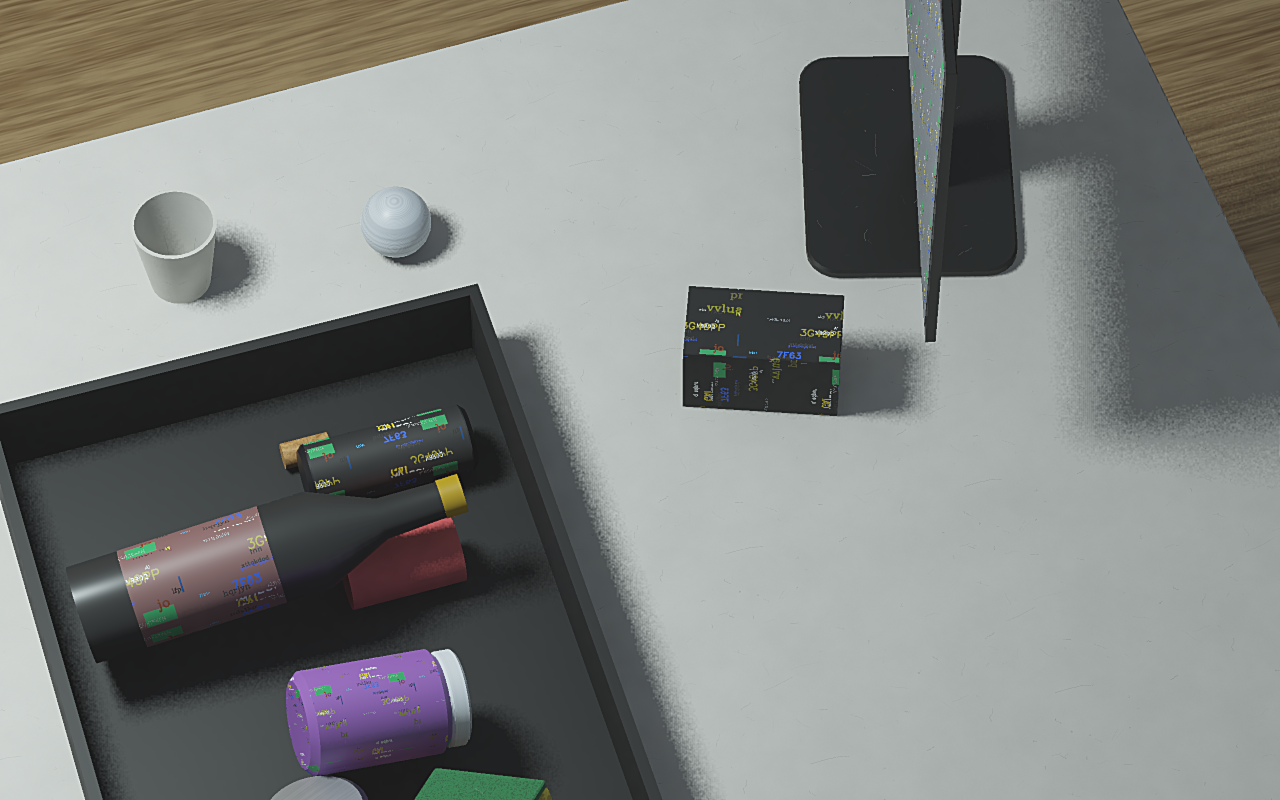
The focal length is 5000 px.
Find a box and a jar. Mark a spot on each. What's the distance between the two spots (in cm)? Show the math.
Box: at (762, 350), depth ≈ 387.7 cm
Jar: at (378, 711), depth ≈ 366.1 cm
Gap in the image plane ≈ 39.2 cm
Depth gap = 387.7 - 366.1 = 21.6 cm
Distance = √(gap in the image plane² + depth gap²) = √(39.2² + 21.6²) = 44.8 cm
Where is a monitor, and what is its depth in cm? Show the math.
Pixel: (903, 161)
Opposite edges: (803, 178), (1011, 164)
Span in the image = √((1011 - 803)² + (178 - 164)²) = 208 px
Actual span ≈ 17.0 cm
Depth = focal length · actual span / span in the image = 5000 · 17.0 / 208 = 408.7 cm
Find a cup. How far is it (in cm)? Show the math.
Pixel: (176, 243)
Opposite edges: (173, 189), (173, 302)
Span in the image = 302 - 189 = 113 px
Actual span ≈ 9.0 cm
Depth = focal length · actual span / span in the image = 5000 · 9.0 / 113 = 398.2 cm
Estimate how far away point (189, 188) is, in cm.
405.8
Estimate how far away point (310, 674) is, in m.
3.672
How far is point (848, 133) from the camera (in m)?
4.075
